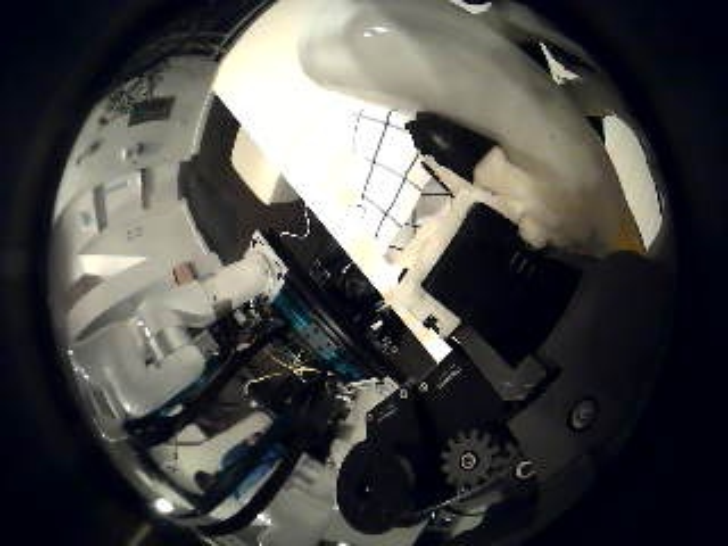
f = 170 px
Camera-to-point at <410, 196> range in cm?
Measured from the camera, the point at <410, 196> is 20.5 centimetres away.

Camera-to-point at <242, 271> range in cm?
Measured from the camera, the point at <242, 271> is 34.4 centimetres away.

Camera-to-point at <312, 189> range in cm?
Measured from the camera, the point at <312, 189> is 34.9 centimetres away.

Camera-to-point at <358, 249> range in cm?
Measured from the camera, the point at <358, 249> is 35.3 centimetres away.

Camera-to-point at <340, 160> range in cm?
Measured from the camera, the point at <340, 160> is 30.0 centimetres away.

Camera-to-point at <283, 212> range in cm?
Measured from the camera, the point at <283, 212> is 131.4 centimetres away.

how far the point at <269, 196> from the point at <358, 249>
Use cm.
Measured in 3D, the distance from the point at <269, 196> to the point at <358, 249> is 78.4 centimetres.

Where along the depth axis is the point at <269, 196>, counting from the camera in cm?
The distance from the camera to the point at <269, 196> is 84.8 centimetres.

